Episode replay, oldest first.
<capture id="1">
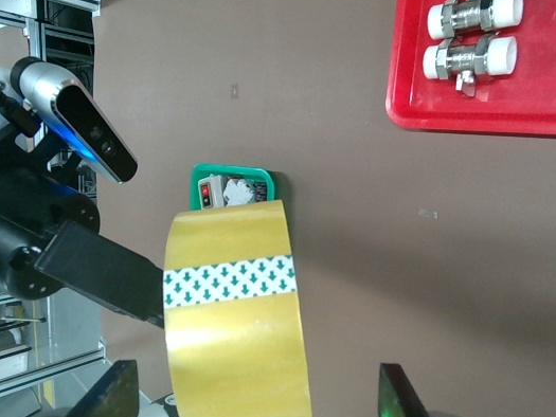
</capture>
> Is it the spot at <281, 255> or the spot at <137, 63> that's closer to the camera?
The spot at <281, 255>.
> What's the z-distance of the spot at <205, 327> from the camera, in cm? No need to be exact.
15 cm.
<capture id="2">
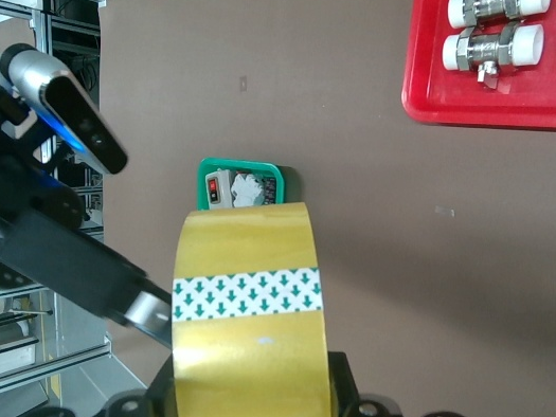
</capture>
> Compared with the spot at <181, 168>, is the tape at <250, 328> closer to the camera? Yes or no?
Yes.
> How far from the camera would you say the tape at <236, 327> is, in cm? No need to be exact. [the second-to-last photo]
15 cm.
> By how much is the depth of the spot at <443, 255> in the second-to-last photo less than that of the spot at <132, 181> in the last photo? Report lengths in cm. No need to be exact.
65 cm.
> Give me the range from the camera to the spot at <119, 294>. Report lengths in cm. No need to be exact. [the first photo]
24 cm.
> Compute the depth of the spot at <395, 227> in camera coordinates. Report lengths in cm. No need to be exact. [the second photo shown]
62 cm.
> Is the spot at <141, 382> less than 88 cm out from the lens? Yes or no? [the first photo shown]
No.
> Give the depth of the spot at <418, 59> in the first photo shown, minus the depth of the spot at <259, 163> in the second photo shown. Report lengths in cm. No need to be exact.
-20 cm.
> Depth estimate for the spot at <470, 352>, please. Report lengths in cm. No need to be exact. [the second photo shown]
55 cm.
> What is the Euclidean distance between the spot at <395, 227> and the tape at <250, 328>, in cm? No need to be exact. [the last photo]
52 cm.
